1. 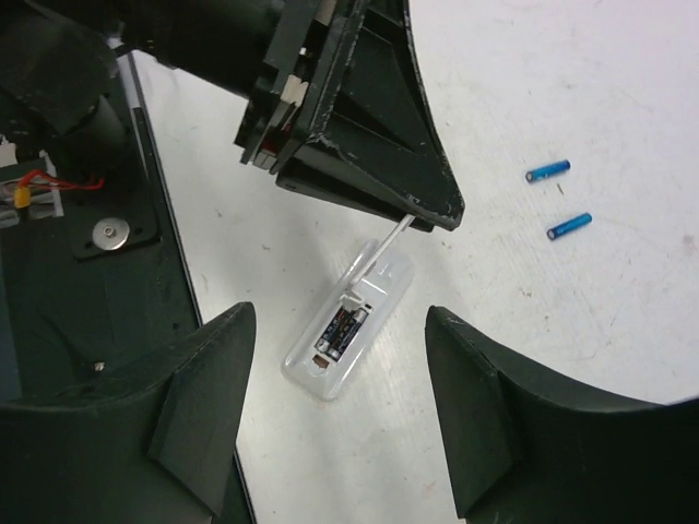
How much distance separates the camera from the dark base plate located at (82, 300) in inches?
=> 13 in.
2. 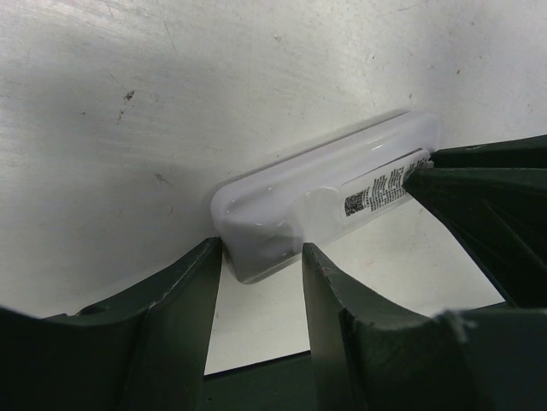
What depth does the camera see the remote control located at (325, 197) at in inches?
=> 6 in.
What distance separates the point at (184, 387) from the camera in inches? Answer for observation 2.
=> 4 in.
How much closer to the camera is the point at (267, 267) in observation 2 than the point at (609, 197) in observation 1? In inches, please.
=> 10 in.
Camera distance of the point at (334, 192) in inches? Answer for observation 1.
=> 8 in.
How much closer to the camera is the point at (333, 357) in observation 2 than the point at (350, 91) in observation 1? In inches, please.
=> 4 in.
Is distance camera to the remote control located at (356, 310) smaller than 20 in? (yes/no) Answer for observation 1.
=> Yes.
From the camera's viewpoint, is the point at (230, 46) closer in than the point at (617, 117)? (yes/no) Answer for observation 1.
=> Yes.
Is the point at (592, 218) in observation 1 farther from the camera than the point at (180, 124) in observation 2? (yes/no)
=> Yes.
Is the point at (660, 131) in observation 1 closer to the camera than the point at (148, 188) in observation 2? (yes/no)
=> No.
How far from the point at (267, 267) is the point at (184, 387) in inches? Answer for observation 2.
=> 3 in.
